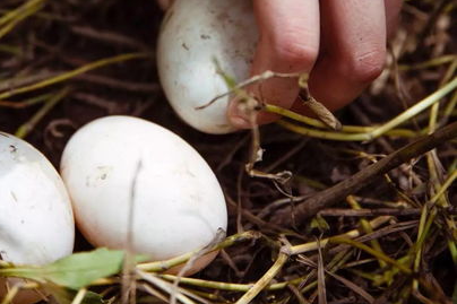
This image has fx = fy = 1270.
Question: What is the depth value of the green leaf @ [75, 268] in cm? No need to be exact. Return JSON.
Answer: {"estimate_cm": 39}

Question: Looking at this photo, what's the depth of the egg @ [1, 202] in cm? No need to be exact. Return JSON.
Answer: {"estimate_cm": 40}

